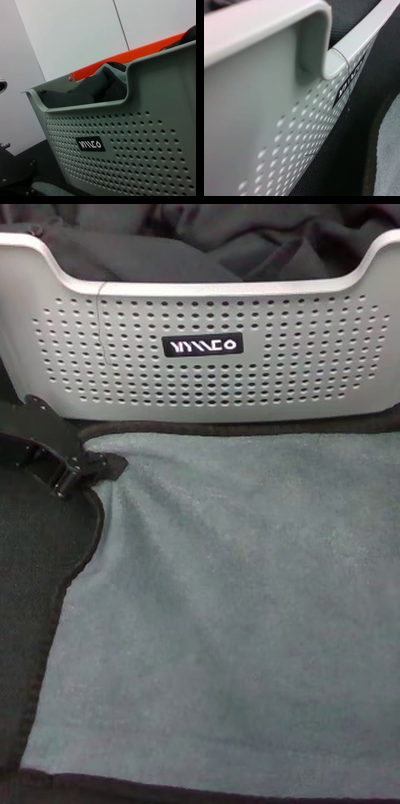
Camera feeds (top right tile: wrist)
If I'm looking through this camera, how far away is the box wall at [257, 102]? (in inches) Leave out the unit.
2.7

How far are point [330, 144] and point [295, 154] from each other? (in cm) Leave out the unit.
11.3

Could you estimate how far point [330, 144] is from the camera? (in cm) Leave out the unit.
24.4

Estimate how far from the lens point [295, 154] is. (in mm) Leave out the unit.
136

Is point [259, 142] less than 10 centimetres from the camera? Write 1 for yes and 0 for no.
1

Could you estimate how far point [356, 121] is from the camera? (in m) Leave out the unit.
0.268

